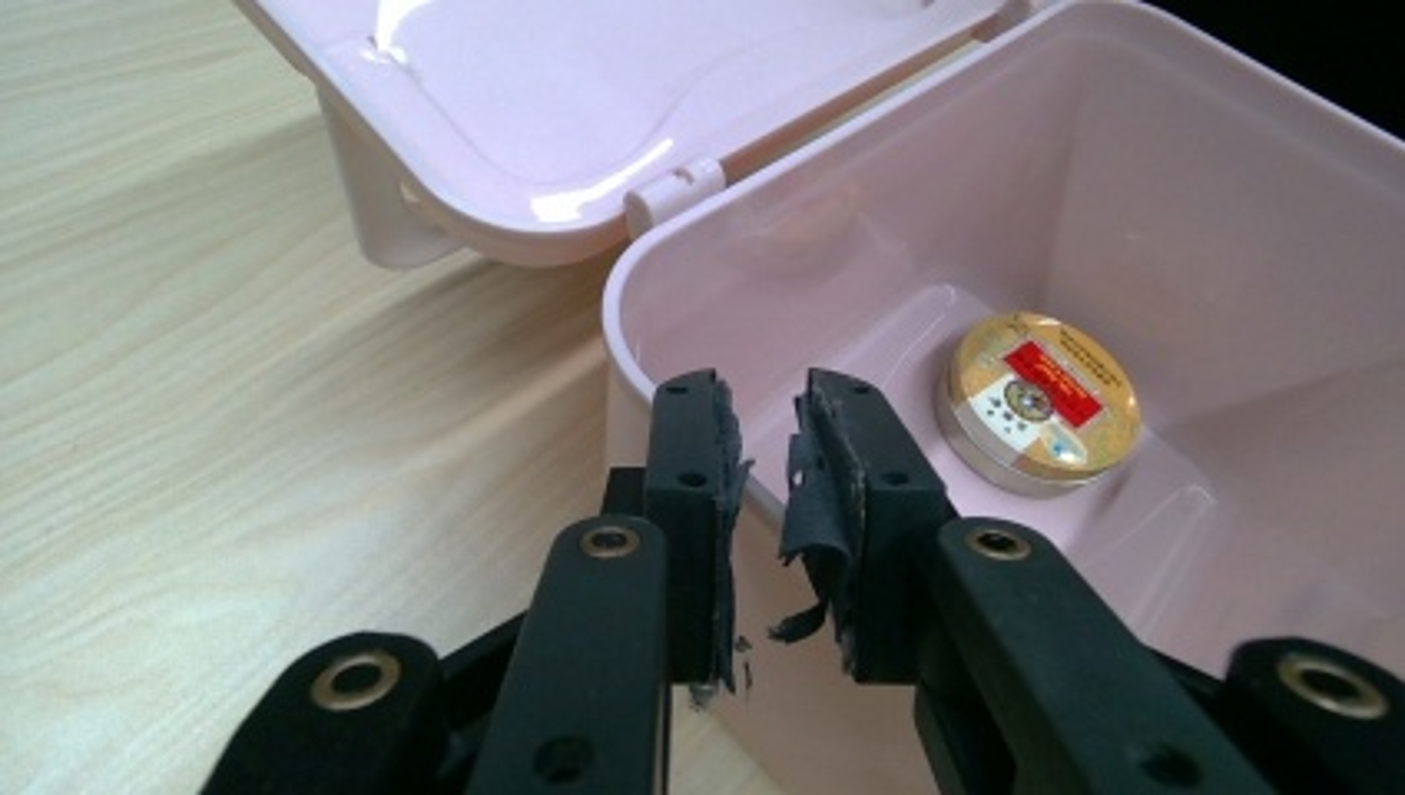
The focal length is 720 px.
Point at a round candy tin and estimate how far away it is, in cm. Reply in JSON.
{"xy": [1035, 399], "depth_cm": 25.9}
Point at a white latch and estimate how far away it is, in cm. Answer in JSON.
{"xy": [661, 197], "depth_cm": 14.2}
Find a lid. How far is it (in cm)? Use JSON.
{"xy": [535, 104], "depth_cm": 20.4}
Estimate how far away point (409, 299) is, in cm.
27.3
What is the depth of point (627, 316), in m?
0.127
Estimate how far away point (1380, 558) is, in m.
0.237
